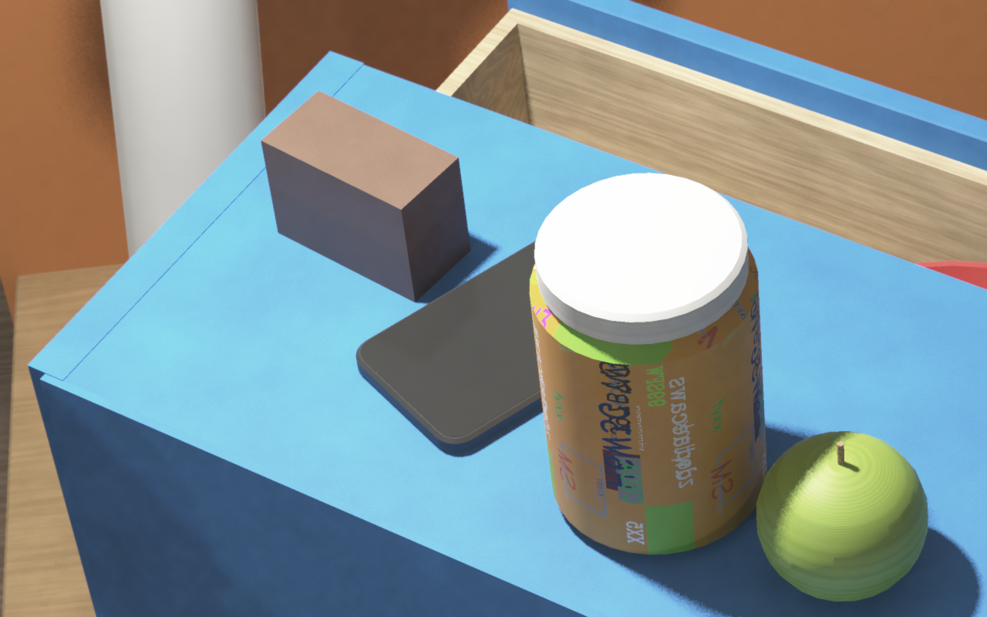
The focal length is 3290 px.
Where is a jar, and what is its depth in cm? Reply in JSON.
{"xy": [650, 362], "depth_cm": 114.4}
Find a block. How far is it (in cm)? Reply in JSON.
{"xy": [367, 195], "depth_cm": 130.2}
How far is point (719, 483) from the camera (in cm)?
119.8
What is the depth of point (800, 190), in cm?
147.1
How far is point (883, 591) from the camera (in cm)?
118.6
